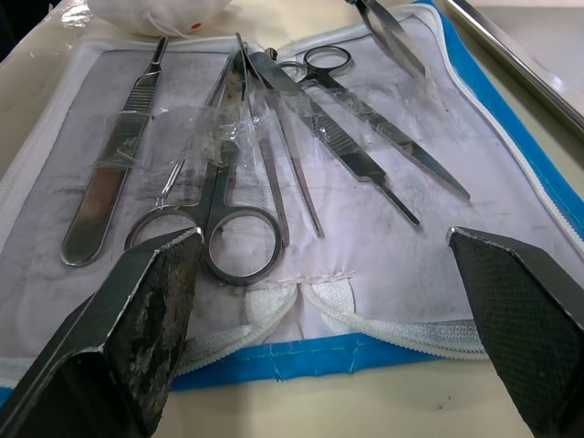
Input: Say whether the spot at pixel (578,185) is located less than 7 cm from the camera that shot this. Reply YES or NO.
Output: NO
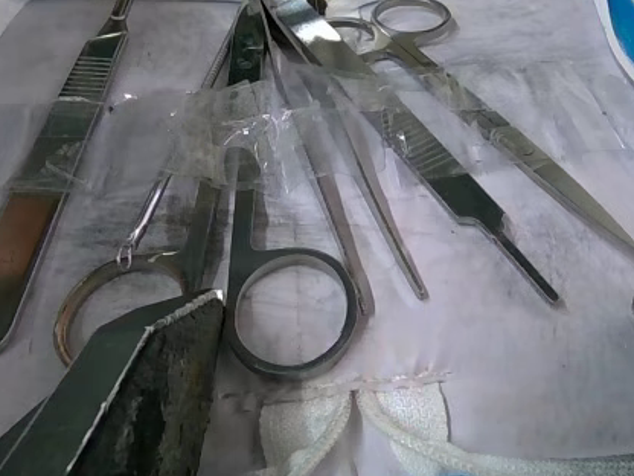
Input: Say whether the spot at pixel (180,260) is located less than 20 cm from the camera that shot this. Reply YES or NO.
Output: YES
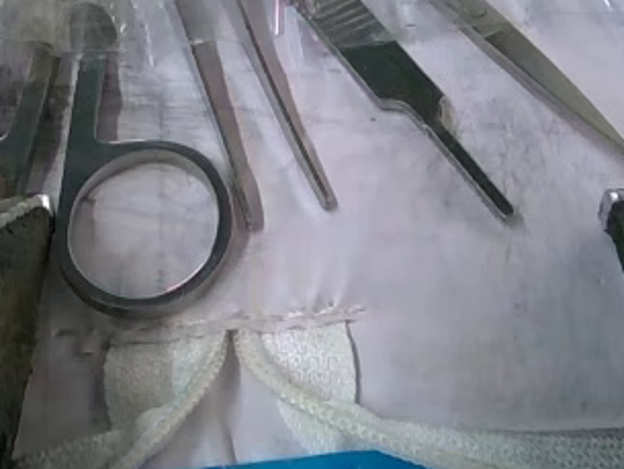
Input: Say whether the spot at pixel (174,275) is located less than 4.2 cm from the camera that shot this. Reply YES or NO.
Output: NO
